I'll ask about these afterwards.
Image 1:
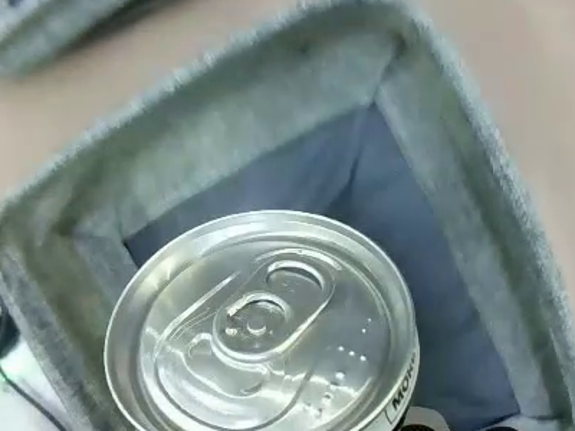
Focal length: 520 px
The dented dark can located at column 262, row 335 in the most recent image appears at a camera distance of 0.094m.
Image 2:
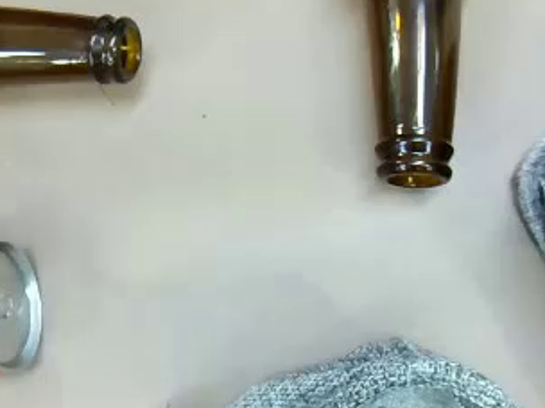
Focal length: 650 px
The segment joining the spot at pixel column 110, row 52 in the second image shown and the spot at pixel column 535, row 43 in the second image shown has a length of 0.170m.
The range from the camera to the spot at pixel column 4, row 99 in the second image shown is 0.275m.
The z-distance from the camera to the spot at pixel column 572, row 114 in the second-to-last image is 0.256m.
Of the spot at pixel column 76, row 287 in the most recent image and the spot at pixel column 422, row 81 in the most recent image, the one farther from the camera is the spot at pixel column 76, row 287 in the most recent image.
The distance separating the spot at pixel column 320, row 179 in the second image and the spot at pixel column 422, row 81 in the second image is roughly 0.059m.
